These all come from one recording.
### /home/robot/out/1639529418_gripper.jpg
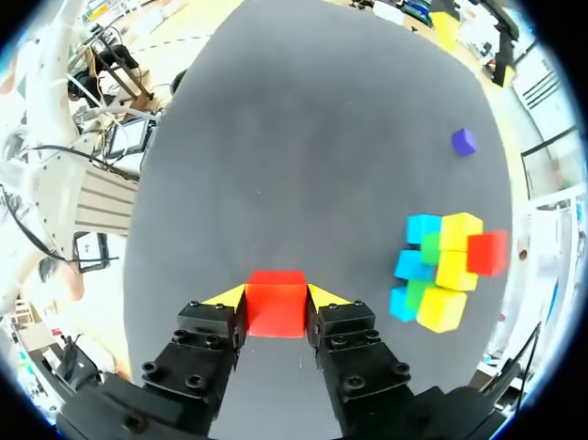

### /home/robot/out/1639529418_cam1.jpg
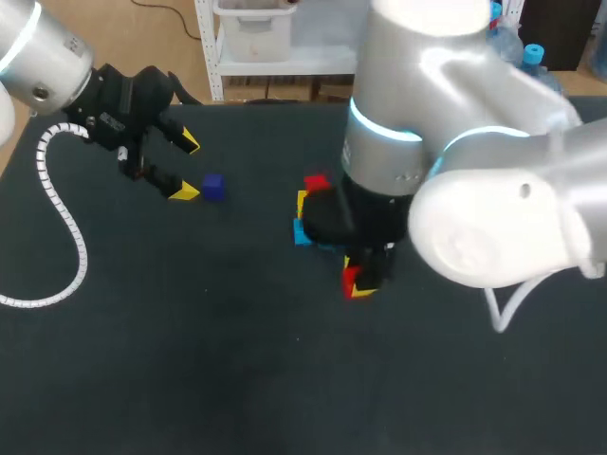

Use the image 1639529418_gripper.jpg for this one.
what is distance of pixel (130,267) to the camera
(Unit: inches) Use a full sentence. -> Pixel (130,267) has a depth from the camera of 6.8 inches.
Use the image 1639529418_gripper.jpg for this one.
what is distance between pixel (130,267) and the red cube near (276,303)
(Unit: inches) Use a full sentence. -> Taking depth into account, pixel (130,267) and the red cube near (276,303) are 8.0 inches apart.
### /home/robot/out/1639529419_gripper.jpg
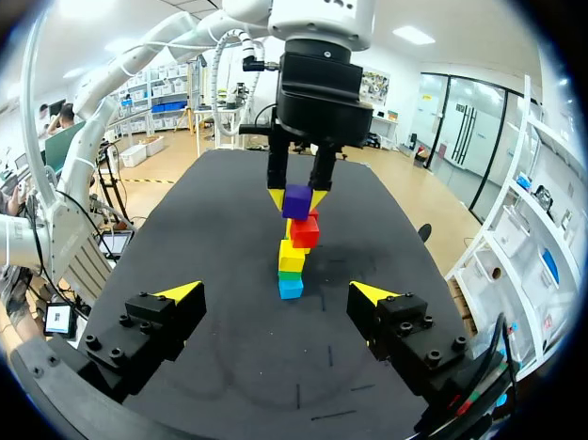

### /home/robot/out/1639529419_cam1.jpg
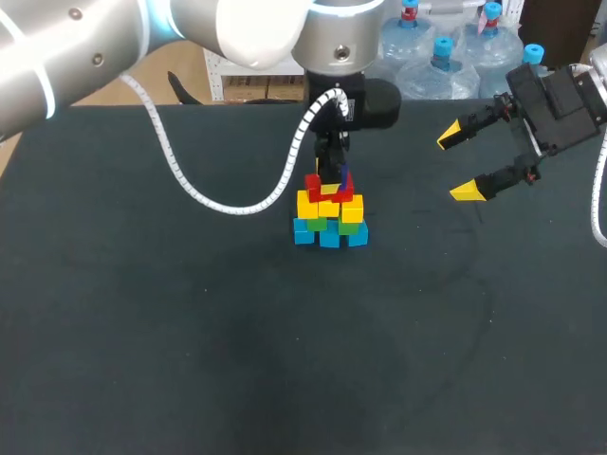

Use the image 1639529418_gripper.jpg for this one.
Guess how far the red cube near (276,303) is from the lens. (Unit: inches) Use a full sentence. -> The estimated depth of the red cube near (276,303) from the camera is 3.5 inches.
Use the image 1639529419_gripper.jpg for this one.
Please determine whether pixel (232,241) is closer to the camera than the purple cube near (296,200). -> no
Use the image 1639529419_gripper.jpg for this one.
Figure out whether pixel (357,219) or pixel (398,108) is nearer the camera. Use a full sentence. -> Between pixel (398,108) and pixel (357,219), the one closer to the camera is pixel (357,219).
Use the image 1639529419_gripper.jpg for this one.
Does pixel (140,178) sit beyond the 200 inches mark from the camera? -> no
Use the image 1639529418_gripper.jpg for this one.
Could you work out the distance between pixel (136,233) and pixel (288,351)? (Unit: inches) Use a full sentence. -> The distance separating pixel (136,233) and pixel (288,351) is roughly 8.5 inches.
